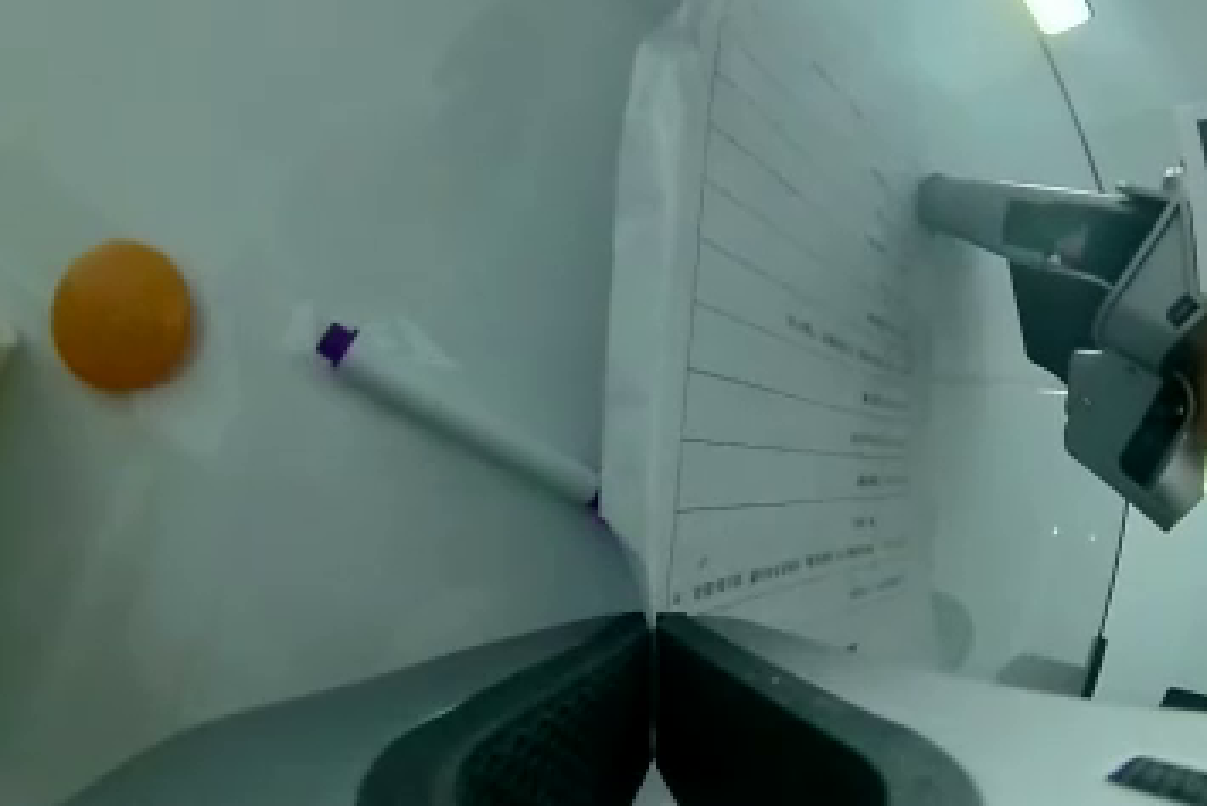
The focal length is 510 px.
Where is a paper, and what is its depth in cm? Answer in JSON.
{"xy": [763, 311], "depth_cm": 17.1}
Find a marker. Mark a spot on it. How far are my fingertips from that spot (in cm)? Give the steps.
Where the fingertips would meet: pixel (677, 608), depth ≈ 11.0 cm
Marker: pixel (348, 351), depth ≈ 10.3 cm
Ahead = object depth − fingertip depth = 10.3 − 11.0 = -0.7 cm
Right of the fingertips ≈ -7.2 cm
Down from the fingertips ≈ -5.8 cm
Total distance = √(ahead² + right² + down²) = √((-0.7)² + (-7.2)² + (-5.8)²) = 9.3 cm
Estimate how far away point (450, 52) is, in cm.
11.8
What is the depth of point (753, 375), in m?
0.167
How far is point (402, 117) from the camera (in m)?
0.111
